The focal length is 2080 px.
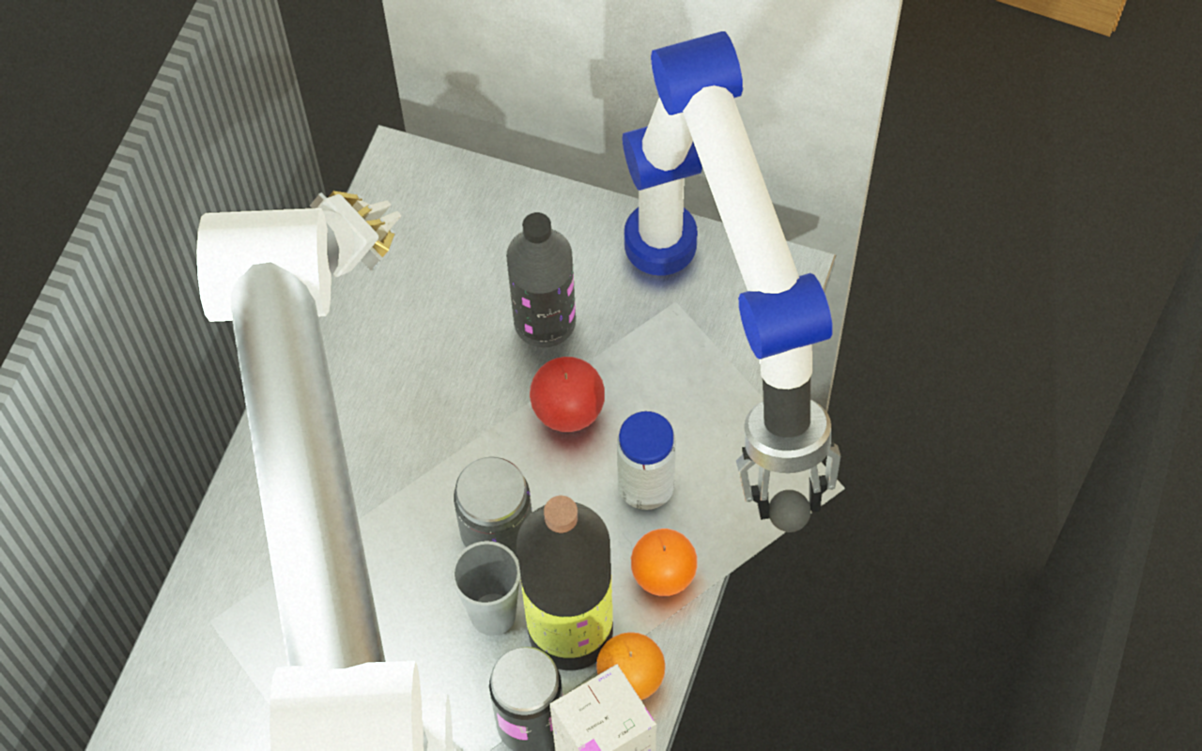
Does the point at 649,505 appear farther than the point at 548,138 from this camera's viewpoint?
No

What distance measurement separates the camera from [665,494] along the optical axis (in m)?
2.191

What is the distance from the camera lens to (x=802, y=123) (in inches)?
90.37

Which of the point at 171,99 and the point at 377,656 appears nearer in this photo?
the point at 377,656

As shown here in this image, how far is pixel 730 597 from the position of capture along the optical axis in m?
2.892

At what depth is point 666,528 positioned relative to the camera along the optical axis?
215.3 cm

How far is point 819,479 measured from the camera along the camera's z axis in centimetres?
206.3

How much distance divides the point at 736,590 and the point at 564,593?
98.7cm

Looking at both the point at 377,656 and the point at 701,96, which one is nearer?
the point at 377,656

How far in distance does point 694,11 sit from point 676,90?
1.057 feet

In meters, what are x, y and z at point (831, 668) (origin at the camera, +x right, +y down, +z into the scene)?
(0.315, 0.401, 2.842)

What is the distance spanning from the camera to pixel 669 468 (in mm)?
2142

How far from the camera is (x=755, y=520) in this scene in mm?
2207

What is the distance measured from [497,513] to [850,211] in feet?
1.981

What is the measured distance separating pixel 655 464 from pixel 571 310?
239 millimetres

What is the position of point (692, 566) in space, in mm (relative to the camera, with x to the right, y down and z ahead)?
(94, 196, 2134)

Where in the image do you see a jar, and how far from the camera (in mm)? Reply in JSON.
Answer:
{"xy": [491, 502], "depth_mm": 2104}

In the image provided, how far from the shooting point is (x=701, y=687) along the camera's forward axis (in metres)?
2.833
